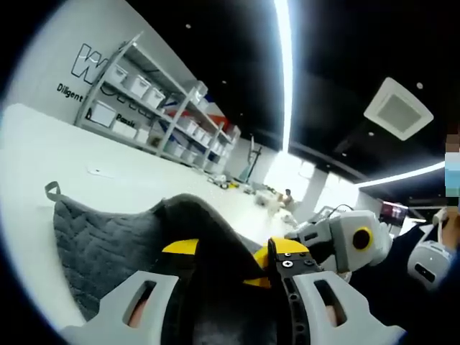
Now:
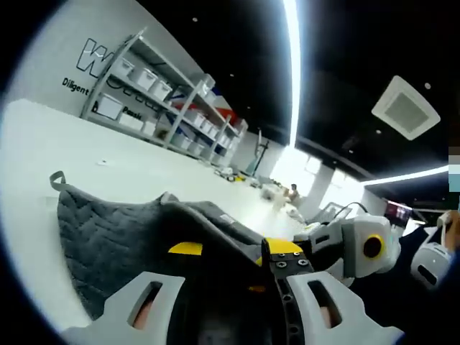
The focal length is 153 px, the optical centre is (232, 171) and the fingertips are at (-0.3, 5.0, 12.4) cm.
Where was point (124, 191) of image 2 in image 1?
[118, 202]
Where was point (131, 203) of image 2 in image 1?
[126, 213]
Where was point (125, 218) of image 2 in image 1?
[119, 228]
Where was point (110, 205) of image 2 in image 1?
[104, 215]
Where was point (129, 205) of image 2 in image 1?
[124, 215]
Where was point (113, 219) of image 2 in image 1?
[107, 229]
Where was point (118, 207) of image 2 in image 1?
[112, 217]
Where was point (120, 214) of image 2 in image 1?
[114, 224]
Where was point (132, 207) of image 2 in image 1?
[127, 217]
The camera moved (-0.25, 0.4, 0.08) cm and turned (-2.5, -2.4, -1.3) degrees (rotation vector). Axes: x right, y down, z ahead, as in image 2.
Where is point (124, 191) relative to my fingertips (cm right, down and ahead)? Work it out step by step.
In image 1: (118, 202)
Lens distortion: too large to triangulate
Depth by eye ≈ 22.0 cm
Right of the camera ≈ -19.2 cm
Down from the camera ≈ 3.5 cm
From the fingertips = (right, down, depth) - fingertips = (-19.2, 3.5, 22.0) - (-0.3, 5.0, 12.4) = (-18.9, -1.5, 9.6) cm
Would closing now pinch that exact spot? no
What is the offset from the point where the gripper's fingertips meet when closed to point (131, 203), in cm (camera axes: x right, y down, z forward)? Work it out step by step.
In image 1: (126, 213)
Lens distortion: too large to triangulate
Depth by eye ≈ 18.9 cm
Right of the camera ≈ -15.1 cm
Down from the camera ≈ 4.8 cm
From the fingertips = (right, down, depth) - fingertips = (-15.1, 4.8, 18.9) - (-0.3, 5.0, 12.4) = (-14.8, -0.2, 6.5) cm
Would closing now pinch that exact spot? no
